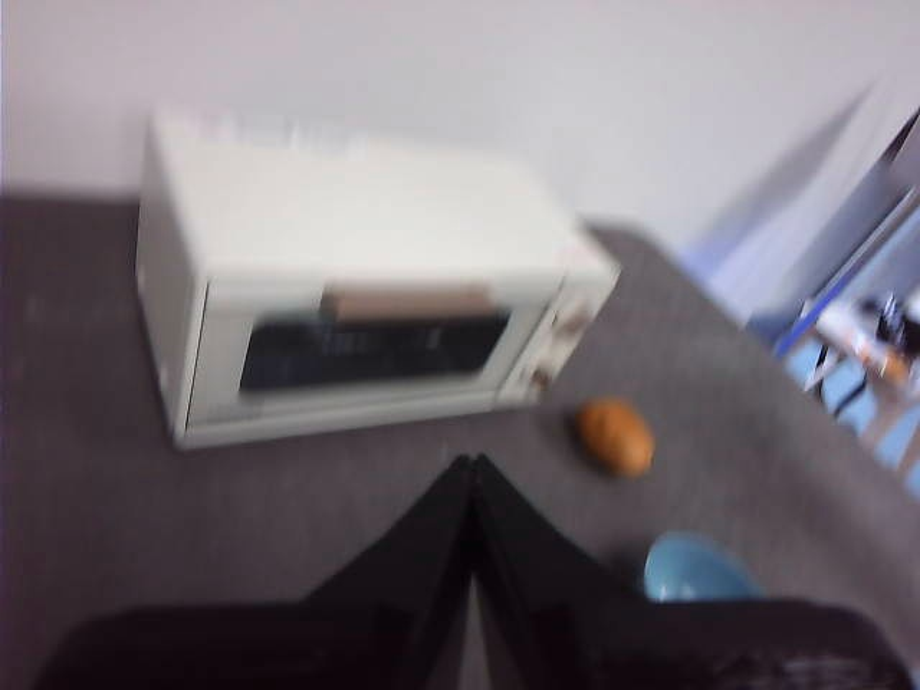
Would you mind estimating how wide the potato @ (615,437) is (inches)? It measures about 2.6 inches.
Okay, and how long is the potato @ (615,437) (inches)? 3.7 inches, roughly.
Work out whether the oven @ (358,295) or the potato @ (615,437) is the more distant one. The farther one is the potato.
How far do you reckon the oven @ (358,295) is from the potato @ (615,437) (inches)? Roughly 13.2 inches in a straight line.
